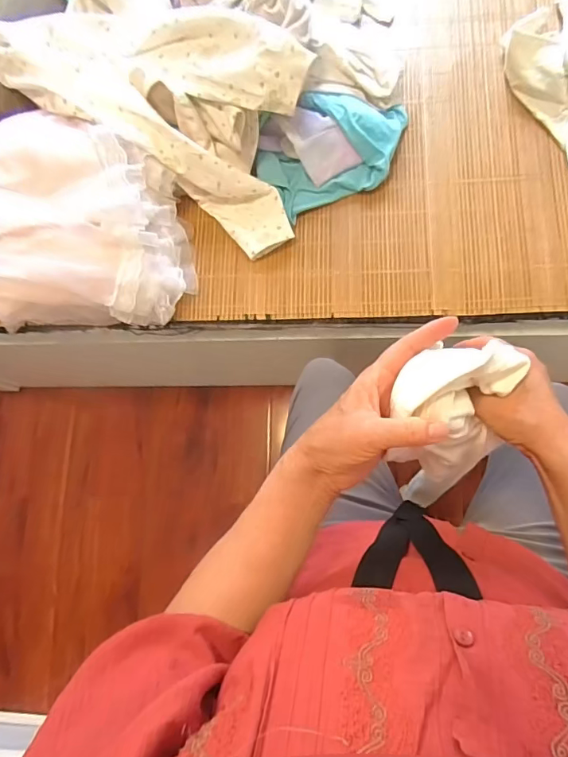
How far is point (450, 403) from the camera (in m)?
0.356
